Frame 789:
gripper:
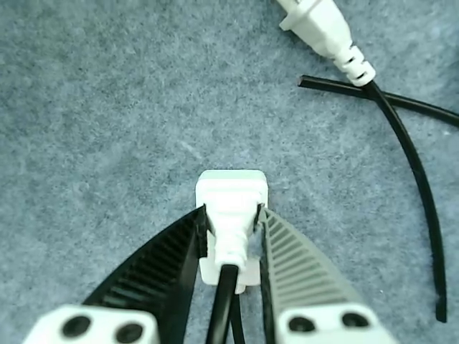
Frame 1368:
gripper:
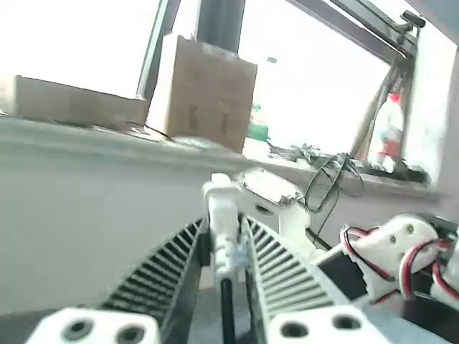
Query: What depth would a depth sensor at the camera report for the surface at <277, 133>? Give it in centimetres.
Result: 115.9 cm
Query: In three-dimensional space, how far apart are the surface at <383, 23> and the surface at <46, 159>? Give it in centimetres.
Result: 145.2 cm
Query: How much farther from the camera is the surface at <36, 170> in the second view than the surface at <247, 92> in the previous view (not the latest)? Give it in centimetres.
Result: 32.1 cm
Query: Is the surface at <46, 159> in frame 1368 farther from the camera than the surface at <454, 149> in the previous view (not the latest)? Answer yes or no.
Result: yes
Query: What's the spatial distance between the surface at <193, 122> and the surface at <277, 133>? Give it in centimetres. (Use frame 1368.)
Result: 62.3 cm
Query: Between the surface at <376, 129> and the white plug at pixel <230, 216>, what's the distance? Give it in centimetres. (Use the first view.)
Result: 6.1 cm
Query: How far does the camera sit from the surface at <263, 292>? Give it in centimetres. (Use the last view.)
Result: 8.7 cm
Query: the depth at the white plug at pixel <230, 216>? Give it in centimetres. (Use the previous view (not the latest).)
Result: 11.5 cm
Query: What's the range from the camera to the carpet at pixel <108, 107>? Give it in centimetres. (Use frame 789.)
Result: 11.5 cm
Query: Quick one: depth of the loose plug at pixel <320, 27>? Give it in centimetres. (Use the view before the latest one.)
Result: 10.1 cm
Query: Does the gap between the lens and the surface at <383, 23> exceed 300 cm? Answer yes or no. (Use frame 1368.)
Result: no
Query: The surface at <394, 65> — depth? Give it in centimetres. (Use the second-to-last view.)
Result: 10.7 cm
